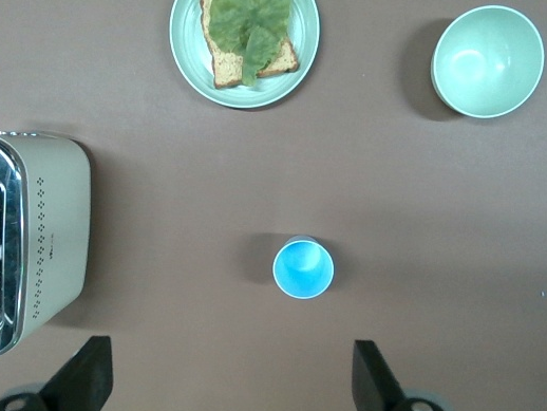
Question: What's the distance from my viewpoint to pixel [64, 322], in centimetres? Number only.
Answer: 62.2

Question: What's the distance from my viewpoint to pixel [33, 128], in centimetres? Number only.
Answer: 58.0

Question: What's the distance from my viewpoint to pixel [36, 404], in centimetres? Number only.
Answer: 10.4

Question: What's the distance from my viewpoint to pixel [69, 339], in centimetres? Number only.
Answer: 62.5

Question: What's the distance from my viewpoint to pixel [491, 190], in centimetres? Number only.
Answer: 59.4

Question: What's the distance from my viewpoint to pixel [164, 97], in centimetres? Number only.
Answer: 57.5

